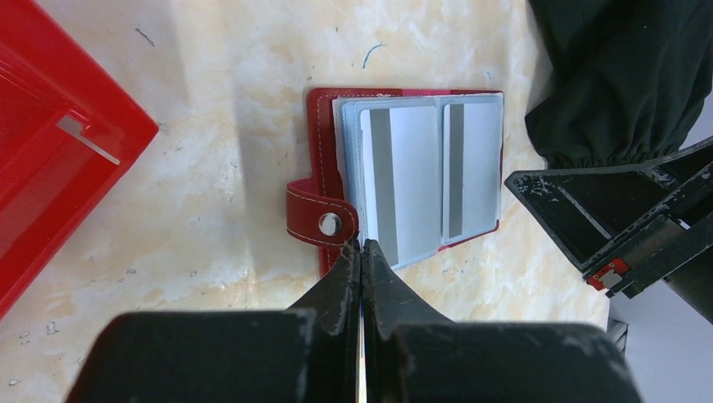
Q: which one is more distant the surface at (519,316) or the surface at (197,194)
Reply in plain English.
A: Seen from the camera, of the surface at (519,316) and the surface at (197,194) the further one is the surface at (519,316).
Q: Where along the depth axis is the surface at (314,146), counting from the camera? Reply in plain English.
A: From the lens, the surface at (314,146) is about 17.5 cm away.
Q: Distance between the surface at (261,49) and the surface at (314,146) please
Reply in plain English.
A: The distance from the surface at (261,49) to the surface at (314,146) is 4.8 cm.
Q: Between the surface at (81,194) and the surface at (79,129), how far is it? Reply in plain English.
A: The straight-line distance between the surface at (79,129) and the surface at (81,194) is 2.0 cm.
